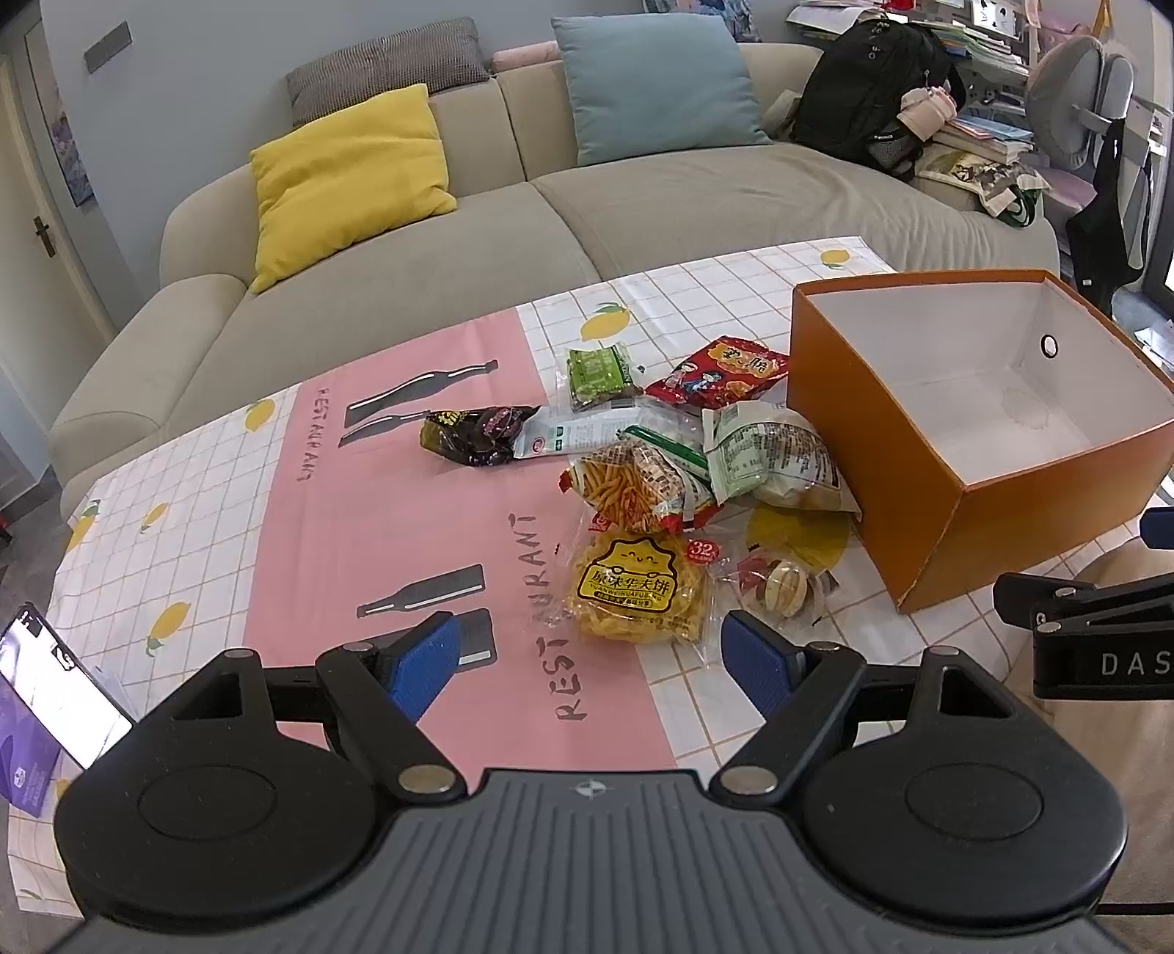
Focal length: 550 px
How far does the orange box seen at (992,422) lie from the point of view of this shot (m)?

Somewhere near 0.385 meters.

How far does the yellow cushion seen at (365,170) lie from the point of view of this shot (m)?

Somewhere near 0.893 meters.

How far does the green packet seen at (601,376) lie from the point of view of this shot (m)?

Somewhere near 0.454 meters.

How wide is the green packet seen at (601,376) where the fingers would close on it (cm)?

Somewhere near 5.3 centimeters.

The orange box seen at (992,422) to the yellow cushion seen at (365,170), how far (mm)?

Best guess: 1113 millimeters.

